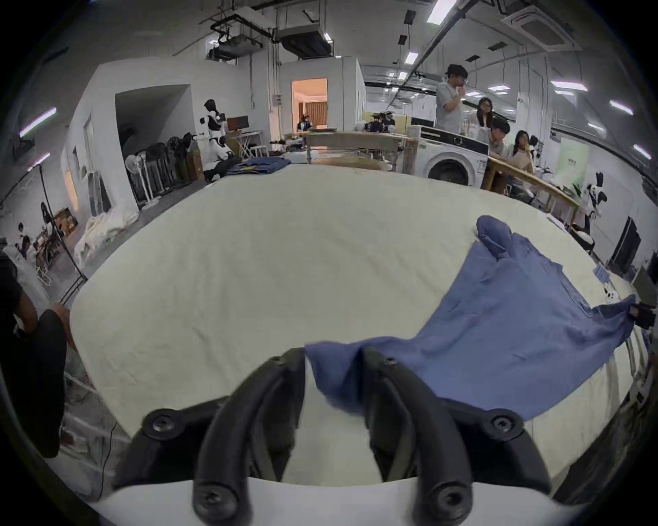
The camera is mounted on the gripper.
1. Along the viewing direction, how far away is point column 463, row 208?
54.9 centimetres.
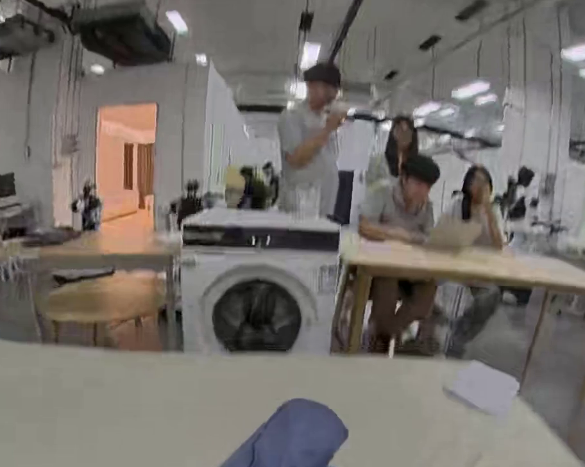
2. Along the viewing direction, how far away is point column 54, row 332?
142.3 centimetres.
